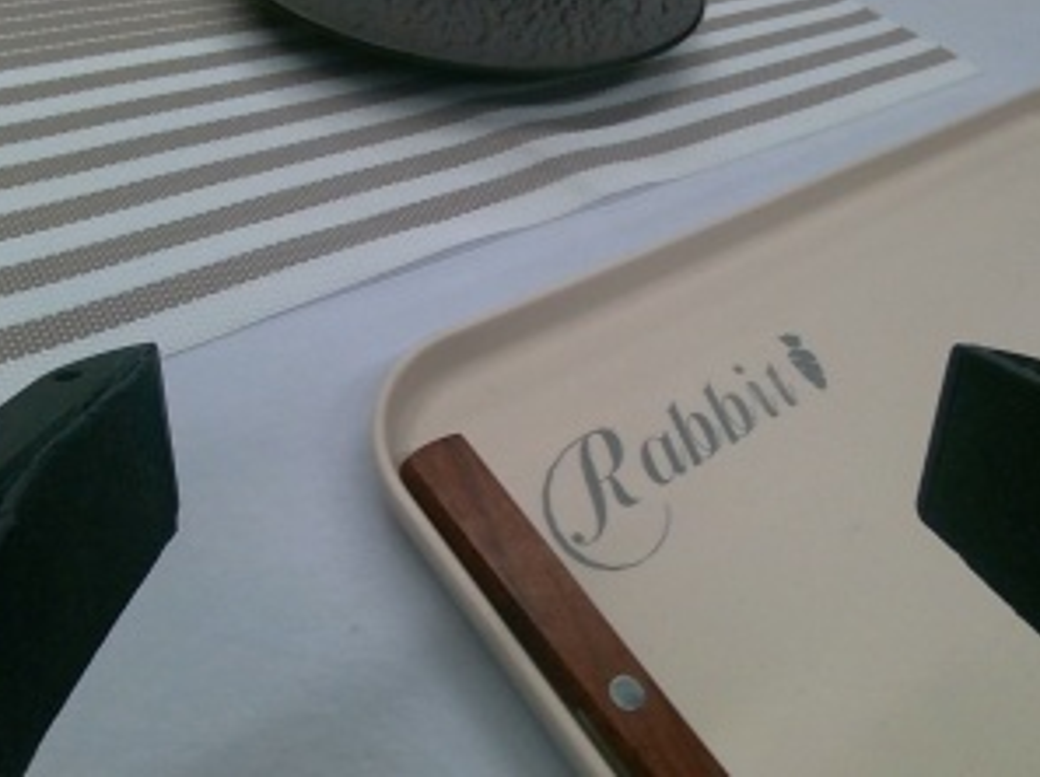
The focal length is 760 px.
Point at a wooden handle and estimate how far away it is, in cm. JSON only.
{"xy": [604, 680], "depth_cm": 13.2}
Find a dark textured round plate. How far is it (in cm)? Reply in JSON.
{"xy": [505, 5], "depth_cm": 32.7}
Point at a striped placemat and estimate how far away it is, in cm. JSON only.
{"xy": [152, 169], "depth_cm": 23.3}
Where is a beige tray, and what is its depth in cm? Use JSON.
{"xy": [838, 656], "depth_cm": 15.6}
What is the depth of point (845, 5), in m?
0.409
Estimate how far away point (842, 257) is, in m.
0.245
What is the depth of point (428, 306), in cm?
21.0
